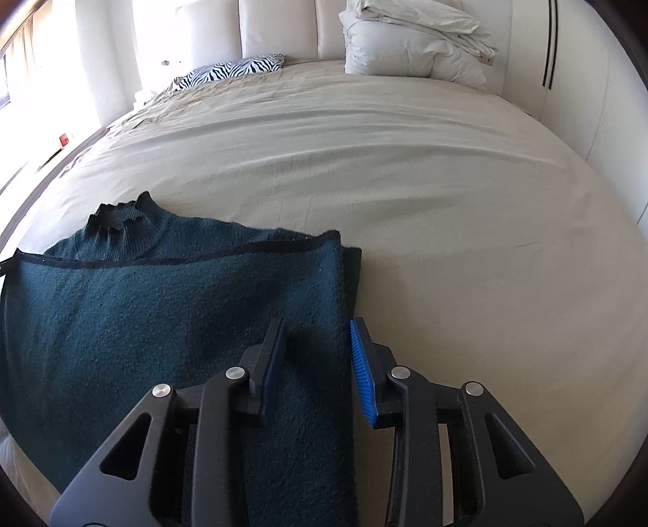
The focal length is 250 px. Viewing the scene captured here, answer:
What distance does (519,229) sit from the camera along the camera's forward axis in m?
0.195

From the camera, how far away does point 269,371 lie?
0.252 feet

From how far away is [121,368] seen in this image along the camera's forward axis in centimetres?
11.5

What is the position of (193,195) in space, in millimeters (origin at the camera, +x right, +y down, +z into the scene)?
(-142, -77, 257)

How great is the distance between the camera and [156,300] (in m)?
0.149

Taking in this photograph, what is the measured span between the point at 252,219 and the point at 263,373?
170 mm

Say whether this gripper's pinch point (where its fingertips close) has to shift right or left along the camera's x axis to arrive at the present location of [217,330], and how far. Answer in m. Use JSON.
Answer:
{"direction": "left", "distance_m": 0.060}

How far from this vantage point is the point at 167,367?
120 millimetres

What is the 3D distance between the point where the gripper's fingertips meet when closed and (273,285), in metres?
0.049

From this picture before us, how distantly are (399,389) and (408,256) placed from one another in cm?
13.9

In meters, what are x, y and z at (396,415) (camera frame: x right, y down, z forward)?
(0.024, 0.045, 0.061)

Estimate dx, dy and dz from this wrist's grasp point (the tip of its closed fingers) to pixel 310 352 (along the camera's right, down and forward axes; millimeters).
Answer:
(-4, 13, 1)

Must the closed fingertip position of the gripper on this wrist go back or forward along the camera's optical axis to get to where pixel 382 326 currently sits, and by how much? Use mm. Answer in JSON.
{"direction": "forward", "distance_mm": 30}

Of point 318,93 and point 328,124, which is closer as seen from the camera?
point 328,124

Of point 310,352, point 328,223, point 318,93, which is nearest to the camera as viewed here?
point 310,352

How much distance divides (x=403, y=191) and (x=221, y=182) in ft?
0.666

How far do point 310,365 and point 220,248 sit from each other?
124mm

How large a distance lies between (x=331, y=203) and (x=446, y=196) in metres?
0.122

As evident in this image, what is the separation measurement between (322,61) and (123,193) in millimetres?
1333

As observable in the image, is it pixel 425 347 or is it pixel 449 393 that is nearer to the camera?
pixel 449 393

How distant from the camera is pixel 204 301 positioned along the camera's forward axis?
0.485 feet

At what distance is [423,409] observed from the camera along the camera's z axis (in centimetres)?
5.7

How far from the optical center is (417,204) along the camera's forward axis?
22.1 cm

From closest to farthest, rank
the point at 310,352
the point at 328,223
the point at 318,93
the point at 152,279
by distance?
the point at 310,352 → the point at 152,279 → the point at 328,223 → the point at 318,93

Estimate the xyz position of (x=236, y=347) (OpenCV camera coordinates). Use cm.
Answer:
(-4.6, 4.9, 13.3)

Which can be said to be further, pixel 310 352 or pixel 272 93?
pixel 272 93

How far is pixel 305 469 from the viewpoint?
85 mm
